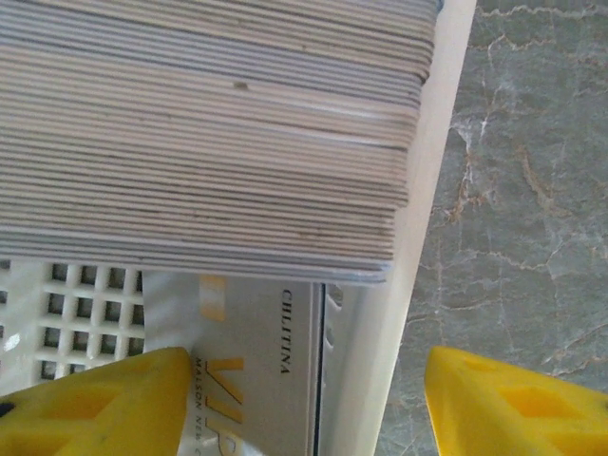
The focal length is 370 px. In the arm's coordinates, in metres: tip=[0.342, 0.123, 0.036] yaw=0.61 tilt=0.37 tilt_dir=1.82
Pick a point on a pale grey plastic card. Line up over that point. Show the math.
Pale grey plastic card: at (256, 380)
Going straight down, the gripper lands at: (309, 364)
Error right in the image: about -0.013 m
Error up in the image: about 0.002 m
Image right, in the arm's axes = (cos(yaw), sin(yaw)) = (cos(0.61), sin(0.61)) = (0.820, 0.573)
Image up, in the arm's axes = (-sin(yaw), cos(yaw)) = (-0.573, 0.820)
Move = error right * image right + error up * image up = -0.013 * (0.820, 0.573) + 0.002 * (-0.573, 0.820) = (-0.012, -0.006) m
New position = tip + move = (0.342, 0.123) + (-0.012, -0.006) = (0.330, 0.117) m
Length of the move = sqrt((-0.012)^2 + (-0.006)^2) = 0.013 m
Lined up to begin with (within 0.02 m)? 0.013 < 0.02, so yes
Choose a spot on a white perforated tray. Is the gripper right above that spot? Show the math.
White perforated tray: at (57, 303)
Going straight down, the gripper lands at: (309, 364)
Error right in the image: about -0.068 m
Error up in the image: about 0.013 m
Image right, in the arm's axes = (cos(yaw), sin(yaw)) = (cos(0.61), sin(0.61)) = (0.820, 0.573)
Image up, in the arm's axes = (-sin(yaw), cos(yaw)) = (-0.573, 0.820)
Move = error right * image right + error up * image up = -0.068 * (0.820, 0.573) + 0.013 * (-0.573, 0.820) = (-0.063, -0.028) m
New position = tip + move = (0.342, 0.123) + (-0.063, -0.028) = (0.279, 0.095) m
Length of the move = sqrt((-0.063)^2 + (-0.028)^2) = 0.069 m
Lined up (within 0.02 m)? 0.069 >= 0.02, so no
